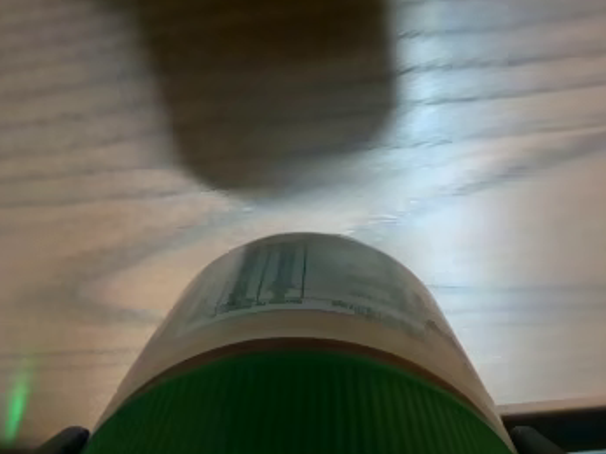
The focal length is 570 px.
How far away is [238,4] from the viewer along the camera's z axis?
0.11 metres

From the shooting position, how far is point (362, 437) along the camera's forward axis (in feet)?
0.20

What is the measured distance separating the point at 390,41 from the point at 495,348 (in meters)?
0.15

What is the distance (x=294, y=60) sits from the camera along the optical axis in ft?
0.39

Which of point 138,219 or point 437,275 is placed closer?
point 138,219

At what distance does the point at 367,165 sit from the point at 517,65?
0.132 ft

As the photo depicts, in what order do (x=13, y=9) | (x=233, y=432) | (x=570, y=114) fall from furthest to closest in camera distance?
(x=570, y=114) → (x=13, y=9) → (x=233, y=432)

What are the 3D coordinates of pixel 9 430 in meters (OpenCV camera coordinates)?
(-0.156, 0.108, 0.290)

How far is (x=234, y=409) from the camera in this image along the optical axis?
0.06 meters

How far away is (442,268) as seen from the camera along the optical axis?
17.9cm

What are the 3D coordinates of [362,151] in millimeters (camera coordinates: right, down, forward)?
(14, -18, 138)

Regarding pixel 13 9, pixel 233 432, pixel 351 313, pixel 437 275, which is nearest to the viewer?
pixel 233 432

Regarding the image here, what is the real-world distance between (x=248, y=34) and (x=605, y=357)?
0.669ft

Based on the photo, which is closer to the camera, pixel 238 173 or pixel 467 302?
pixel 238 173

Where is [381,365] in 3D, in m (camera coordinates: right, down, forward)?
(0.010, 0.018, 0.074)

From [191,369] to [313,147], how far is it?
0.249ft

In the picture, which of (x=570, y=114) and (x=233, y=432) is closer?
(x=233, y=432)

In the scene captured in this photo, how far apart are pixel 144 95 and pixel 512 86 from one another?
0.260 ft

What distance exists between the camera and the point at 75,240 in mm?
163

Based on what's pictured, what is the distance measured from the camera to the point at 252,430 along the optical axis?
0.199ft

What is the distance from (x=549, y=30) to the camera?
11.4cm

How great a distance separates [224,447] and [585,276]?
161 millimetres

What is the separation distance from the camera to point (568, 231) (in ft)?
0.54
